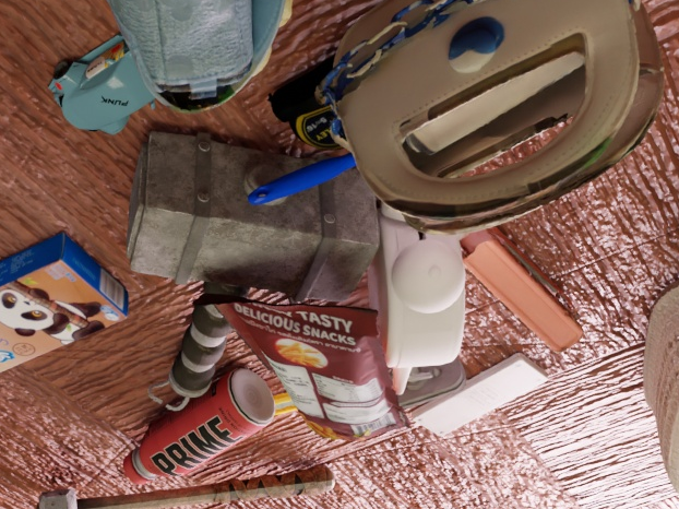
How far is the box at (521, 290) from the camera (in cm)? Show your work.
Edge pixels: (466, 235), (576, 342)
Real span ≈ 13.1 cm
Apparent span = √((576 - 466)² + (342 - 235)²) = 153 px
Focal length ≈ 1000 px
Depth = focal length × real span / apparent span = 1000 × 13.1 / 153 = 85.6 cm
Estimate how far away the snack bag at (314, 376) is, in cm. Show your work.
Edge pixels: (217, 305), (406, 423)
Real span ≈ 17.2 cm
Apparent span = √((406 - 217)² + (423 - 305)²) = 223 px
Depth = focal length × real span / apparent span = 1000 × 17.2 / 223 = 77.1 cm
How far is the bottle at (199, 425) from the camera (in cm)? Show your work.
Edge pixels: (127, 477), (267, 384)
Real span ≈ 16.4 cm
Apparent span = √((267 - 127)² + (477 - 384)²) = 168 px
Depth = focal length × real span / apparent span = 1000 × 16.4 / 168 = 97.6 cm
